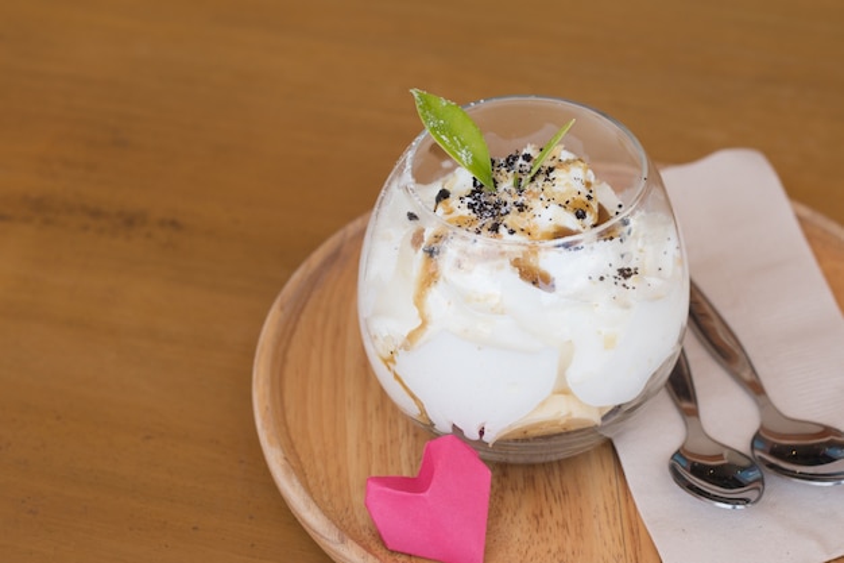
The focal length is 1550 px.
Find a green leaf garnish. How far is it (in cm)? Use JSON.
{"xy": [456, 134], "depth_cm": 41.6}
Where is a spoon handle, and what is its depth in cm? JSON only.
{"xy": [723, 342], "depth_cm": 47.6}
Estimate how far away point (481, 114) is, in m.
0.450
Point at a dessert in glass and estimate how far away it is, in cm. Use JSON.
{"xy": [525, 282], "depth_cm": 39.3}
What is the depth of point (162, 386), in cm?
48.2
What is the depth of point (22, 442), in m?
0.462
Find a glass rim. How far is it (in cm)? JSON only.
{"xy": [534, 243], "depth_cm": 39.1}
